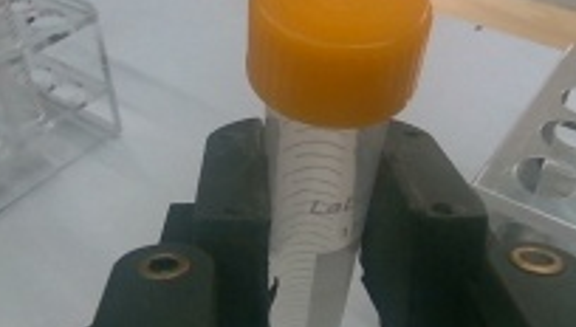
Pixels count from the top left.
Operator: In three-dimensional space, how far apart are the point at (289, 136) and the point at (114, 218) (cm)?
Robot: 22.1
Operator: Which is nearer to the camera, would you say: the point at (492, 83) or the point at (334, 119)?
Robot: point at (334, 119)
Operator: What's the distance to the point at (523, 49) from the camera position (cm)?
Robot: 38.5
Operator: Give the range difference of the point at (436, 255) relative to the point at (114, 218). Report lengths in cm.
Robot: -19.9
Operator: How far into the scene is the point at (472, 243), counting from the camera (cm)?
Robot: 7.5
